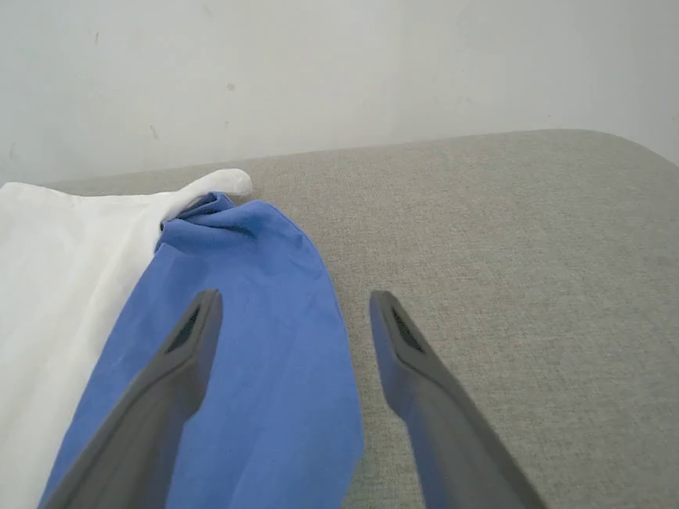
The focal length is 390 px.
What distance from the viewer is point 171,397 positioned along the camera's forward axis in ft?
0.245

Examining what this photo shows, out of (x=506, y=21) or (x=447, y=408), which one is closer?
(x=447, y=408)

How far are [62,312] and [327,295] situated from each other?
0.168 m

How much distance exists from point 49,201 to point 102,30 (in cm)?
25.9

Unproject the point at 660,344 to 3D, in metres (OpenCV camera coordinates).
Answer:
(0.163, 0.046, 0.209)

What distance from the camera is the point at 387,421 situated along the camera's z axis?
17.8cm

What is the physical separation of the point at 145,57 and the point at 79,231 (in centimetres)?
29.6

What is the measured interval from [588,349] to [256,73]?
0.472 metres

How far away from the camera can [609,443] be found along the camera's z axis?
0.171 meters

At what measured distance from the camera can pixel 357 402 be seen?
173mm

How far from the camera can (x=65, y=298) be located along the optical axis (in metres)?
0.232

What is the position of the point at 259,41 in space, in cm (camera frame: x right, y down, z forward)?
(-10.0, -26.8, 47.2)

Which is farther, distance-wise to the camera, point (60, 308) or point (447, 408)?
point (60, 308)

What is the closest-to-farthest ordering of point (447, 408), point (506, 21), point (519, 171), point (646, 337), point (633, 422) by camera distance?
point (447, 408) → point (633, 422) → point (646, 337) → point (519, 171) → point (506, 21)

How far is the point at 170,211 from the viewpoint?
0.242 m

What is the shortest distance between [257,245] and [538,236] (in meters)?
0.191

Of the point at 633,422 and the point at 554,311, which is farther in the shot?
the point at 554,311

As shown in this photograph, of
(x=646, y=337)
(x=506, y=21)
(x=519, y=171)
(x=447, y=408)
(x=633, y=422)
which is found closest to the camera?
(x=447, y=408)

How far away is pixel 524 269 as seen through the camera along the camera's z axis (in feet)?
0.825

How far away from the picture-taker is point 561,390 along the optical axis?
7.44 inches

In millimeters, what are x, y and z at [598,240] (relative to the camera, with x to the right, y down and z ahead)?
(173, -9, 275)

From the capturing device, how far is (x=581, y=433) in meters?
0.174

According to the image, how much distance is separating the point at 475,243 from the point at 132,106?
1.607 ft
